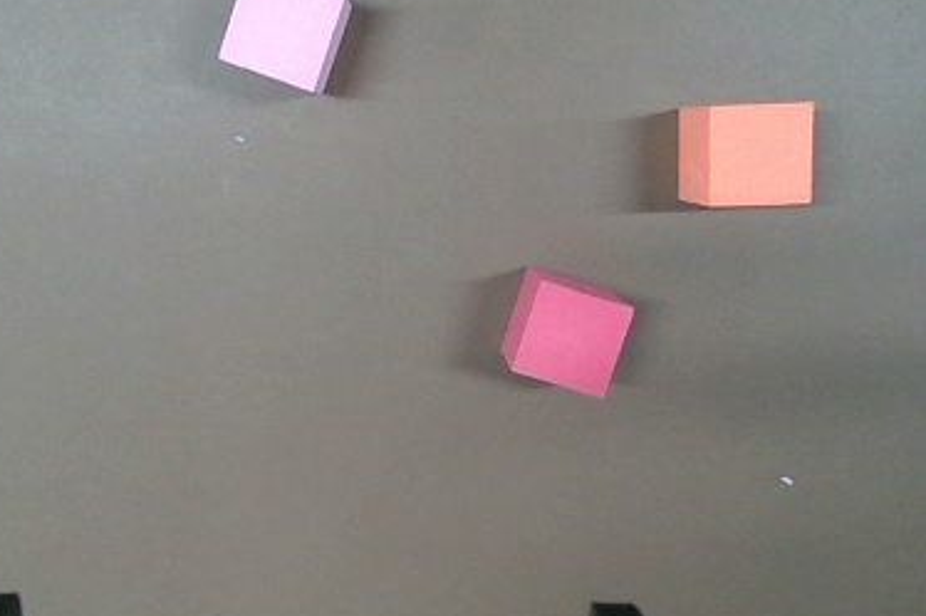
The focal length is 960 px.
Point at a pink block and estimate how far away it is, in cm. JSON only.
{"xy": [290, 18], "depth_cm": 55.4}
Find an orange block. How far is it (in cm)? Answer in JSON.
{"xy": [746, 154], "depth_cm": 55.9}
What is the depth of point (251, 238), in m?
0.64
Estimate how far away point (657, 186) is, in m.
0.63
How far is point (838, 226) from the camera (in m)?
0.63
